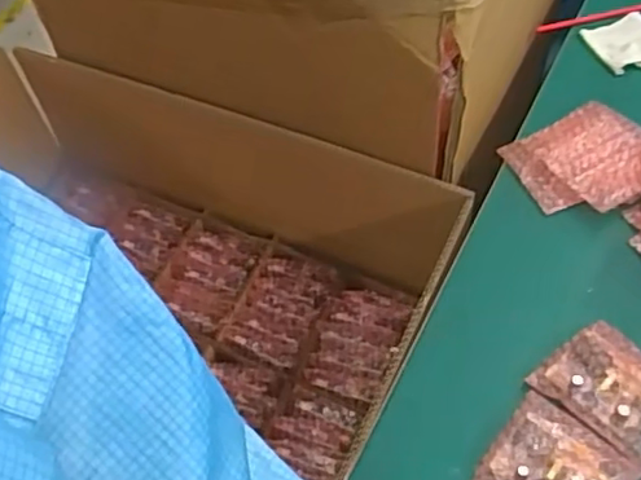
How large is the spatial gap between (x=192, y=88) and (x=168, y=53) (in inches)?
2.06

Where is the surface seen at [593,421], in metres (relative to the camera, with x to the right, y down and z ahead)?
(0.228, 0.151, 0.620)

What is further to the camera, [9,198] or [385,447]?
[385,447]

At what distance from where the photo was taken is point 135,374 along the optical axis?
385mm

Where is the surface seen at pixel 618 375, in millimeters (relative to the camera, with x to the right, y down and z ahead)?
(253, 116, 634)

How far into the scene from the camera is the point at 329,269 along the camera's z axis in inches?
40.08

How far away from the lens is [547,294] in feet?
2.404

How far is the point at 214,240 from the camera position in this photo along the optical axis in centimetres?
106.2

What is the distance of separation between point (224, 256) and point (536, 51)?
0.494 meters

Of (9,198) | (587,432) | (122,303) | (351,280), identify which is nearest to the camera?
(9,198)

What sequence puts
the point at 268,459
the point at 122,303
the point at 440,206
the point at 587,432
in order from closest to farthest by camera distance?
1. the point at 122,303
2. the point at 268,459
3. the point at 587,432
4. the point at 440,206

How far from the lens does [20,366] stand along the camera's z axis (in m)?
0.332

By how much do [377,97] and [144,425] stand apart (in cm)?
48.3

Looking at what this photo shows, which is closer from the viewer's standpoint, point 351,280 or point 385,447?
point 385,447

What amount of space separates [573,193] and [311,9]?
1.059 ft

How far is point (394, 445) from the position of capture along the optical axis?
66.3 cm

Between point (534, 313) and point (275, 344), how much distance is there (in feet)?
1.193

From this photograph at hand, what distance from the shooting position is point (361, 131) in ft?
2.709

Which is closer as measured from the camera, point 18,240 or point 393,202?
point 18,240

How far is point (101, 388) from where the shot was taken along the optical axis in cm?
37.9

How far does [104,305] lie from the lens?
0.381 metres

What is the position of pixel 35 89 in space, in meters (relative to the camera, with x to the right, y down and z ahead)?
(-0.398, -0.210, 1.047)

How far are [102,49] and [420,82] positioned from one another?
429 mm
